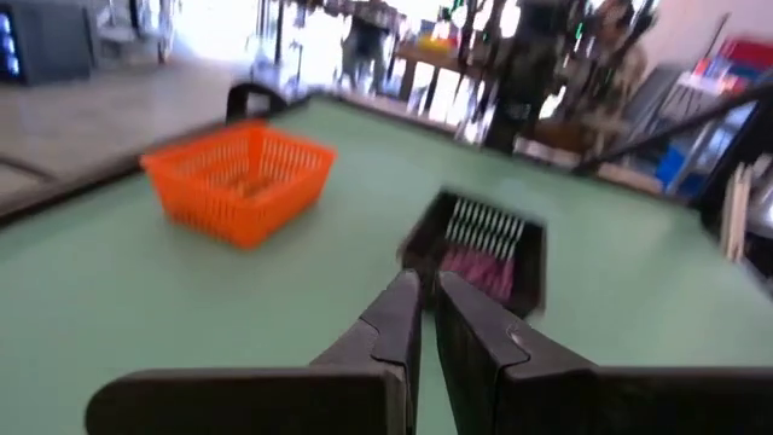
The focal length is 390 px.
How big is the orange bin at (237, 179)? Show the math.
Real size: about 13.7 cm
Opposite edges: (165, 149), (306, 206)
Apparent size = sqrt((306 - 165)^2 + (206 - 149)^2) = 152 px
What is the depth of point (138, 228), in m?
0.33
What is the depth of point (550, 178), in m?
0.72
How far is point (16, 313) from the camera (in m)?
0.24
